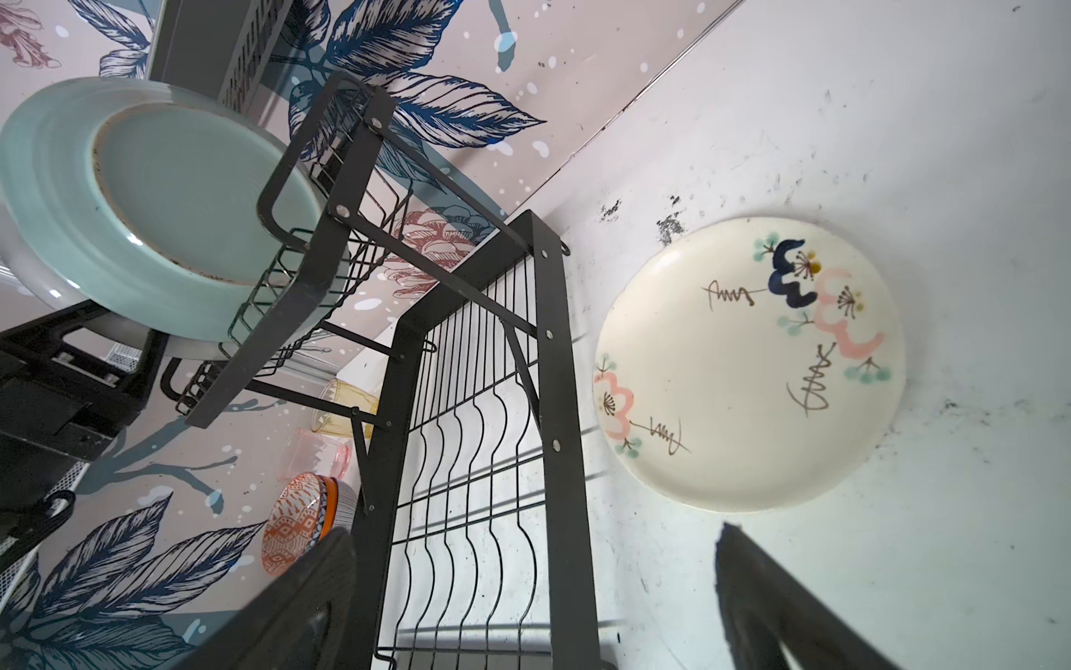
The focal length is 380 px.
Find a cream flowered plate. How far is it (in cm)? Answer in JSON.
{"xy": [749, 380], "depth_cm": 25.4}
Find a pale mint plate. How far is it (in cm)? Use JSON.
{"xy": [135, 171], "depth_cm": 23.5}
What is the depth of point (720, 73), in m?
0.39
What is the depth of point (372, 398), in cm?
63.0
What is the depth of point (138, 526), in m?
0.63
